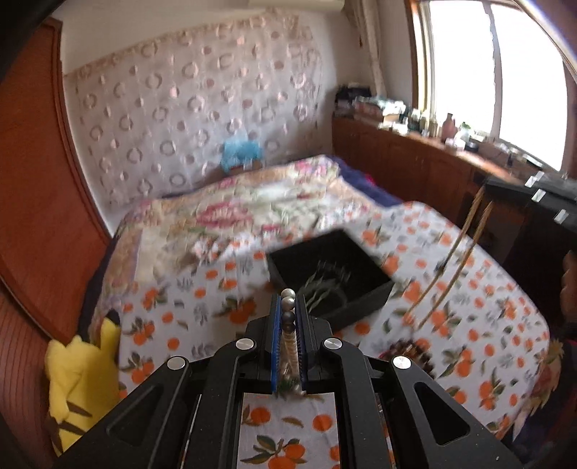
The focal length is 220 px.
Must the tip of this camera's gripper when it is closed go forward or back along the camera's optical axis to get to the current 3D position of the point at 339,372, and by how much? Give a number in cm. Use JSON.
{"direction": "back", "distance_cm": 6.4}

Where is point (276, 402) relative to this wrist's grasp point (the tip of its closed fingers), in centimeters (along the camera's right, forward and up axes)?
(-1.3, 7.2, -14.0)

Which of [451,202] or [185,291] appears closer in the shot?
[185,291]

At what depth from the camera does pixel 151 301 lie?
0.320 metres

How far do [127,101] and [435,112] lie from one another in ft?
8.791

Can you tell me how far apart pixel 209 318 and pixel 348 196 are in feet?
3.260

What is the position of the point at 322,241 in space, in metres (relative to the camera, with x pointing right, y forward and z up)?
(0.053, 0.334, 0.005)

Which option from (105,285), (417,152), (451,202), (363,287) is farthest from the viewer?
(417,152)

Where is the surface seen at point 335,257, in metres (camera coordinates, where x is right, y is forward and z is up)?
(0.076, 0.348, -0.020)

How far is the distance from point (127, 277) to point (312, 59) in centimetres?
224.3

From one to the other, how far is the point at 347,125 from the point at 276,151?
0.746 m

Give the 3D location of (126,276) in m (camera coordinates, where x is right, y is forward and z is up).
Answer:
(-0.624, 0.687, -0.121)

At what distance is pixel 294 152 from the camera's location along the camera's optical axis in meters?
2.069

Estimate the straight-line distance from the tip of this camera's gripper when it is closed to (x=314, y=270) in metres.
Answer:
0.212

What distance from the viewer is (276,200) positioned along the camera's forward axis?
1131 mm

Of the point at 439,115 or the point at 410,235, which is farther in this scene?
the point at 439,115

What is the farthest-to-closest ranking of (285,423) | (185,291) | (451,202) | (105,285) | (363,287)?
(451,202) > (105,285) > (185,291) > (363,287) > (285,423)

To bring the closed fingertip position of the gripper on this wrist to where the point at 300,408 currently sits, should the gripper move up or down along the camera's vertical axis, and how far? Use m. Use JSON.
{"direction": "down", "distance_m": 0.143}

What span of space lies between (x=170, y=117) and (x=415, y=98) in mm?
2122

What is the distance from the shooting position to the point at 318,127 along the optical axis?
6.580 ft

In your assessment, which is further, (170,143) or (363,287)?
(170,143)

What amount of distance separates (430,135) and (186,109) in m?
1.994

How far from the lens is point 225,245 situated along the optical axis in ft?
2.536

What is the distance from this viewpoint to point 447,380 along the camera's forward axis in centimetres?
18.4

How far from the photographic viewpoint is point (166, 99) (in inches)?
53.19

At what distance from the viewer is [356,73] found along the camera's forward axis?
173.2cm

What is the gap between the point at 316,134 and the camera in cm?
203.7
